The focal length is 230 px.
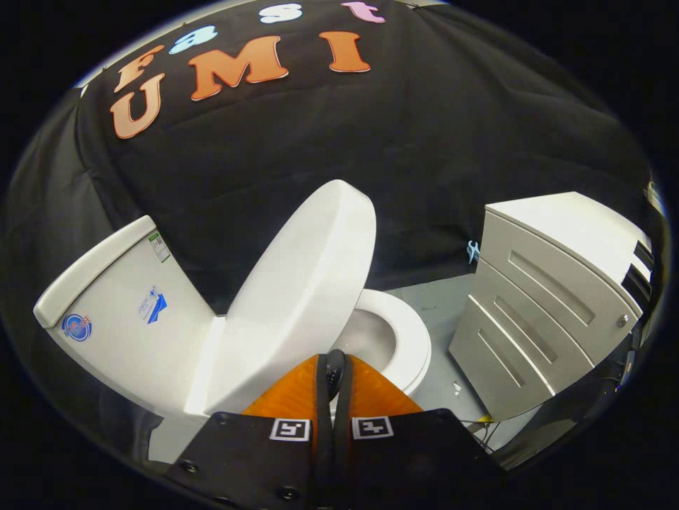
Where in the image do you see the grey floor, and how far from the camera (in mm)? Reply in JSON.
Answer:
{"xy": [431, 297], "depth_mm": 1153}

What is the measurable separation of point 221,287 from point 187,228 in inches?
18.01

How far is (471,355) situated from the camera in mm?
561

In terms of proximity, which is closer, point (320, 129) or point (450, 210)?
point (320, 129)

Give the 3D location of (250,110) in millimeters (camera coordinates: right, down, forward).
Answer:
(-367, -710, 716)

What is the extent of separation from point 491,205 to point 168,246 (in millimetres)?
1455

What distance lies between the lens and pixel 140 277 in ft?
1.07

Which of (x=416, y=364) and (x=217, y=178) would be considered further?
(x=217, y=178)

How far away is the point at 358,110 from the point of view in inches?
31.65

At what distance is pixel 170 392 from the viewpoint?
10.38 inches

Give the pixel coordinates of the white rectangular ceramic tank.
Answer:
[120,319]

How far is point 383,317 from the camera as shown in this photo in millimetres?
474

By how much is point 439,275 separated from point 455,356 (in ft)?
2.54

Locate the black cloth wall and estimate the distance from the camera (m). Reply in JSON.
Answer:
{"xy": [297, 156], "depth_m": 0.888}

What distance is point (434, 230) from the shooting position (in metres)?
1.20

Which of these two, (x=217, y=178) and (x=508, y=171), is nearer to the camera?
(x=217, y=178)

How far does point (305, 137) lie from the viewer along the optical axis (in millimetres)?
845

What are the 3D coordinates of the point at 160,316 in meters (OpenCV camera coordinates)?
(-0.378, 0.149, 0.353)

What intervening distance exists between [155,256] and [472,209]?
1448 mm

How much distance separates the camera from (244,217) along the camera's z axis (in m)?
1.01
